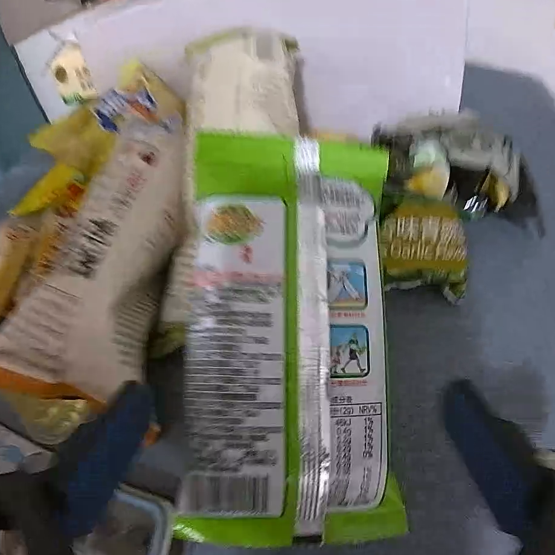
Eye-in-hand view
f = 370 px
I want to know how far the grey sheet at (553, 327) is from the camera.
143 millimeters

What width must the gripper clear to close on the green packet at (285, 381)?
63 millimeters

